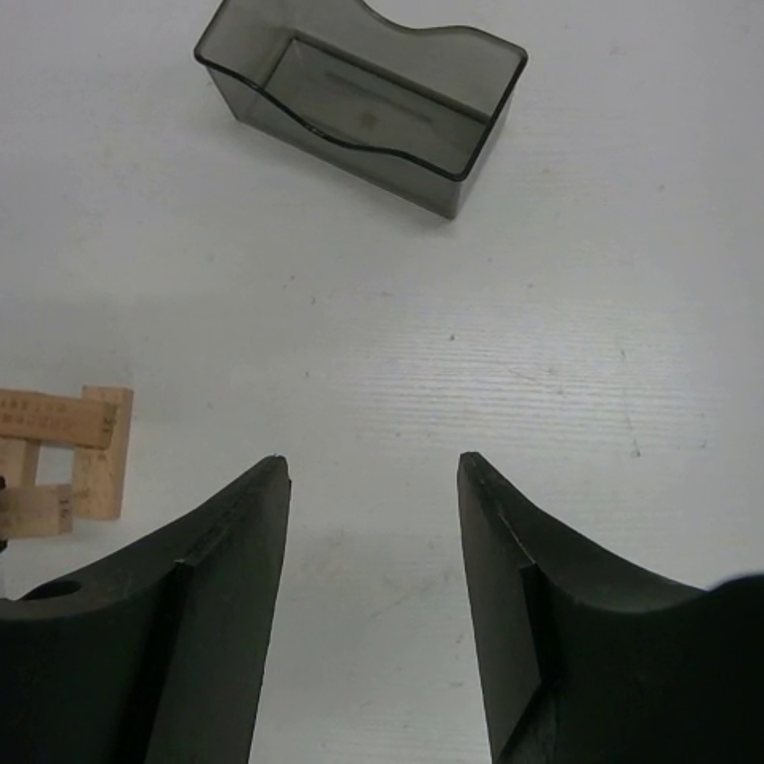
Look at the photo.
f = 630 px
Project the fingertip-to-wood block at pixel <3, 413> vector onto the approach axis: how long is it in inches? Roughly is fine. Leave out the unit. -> 5
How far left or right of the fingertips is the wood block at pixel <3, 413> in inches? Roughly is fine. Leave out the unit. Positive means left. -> 8
